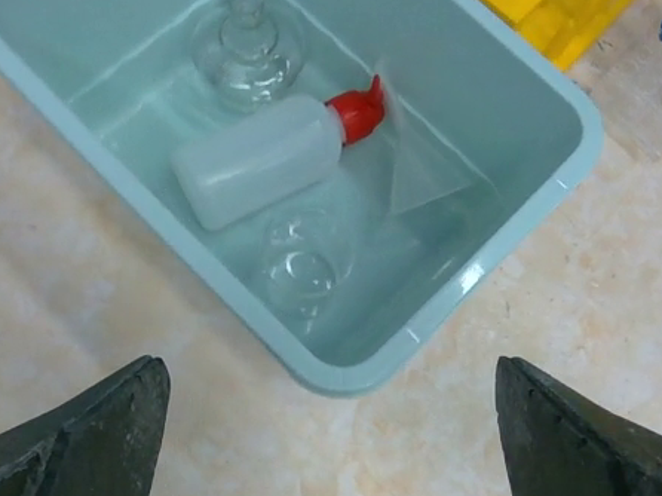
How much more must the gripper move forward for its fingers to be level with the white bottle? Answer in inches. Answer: about 9.6in
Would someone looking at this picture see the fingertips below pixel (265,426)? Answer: no
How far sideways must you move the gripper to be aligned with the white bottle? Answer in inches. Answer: left by 2.0in
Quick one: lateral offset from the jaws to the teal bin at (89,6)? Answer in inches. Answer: left by 5.7in
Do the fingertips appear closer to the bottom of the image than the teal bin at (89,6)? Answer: yes
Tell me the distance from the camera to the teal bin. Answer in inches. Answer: about 14.9in
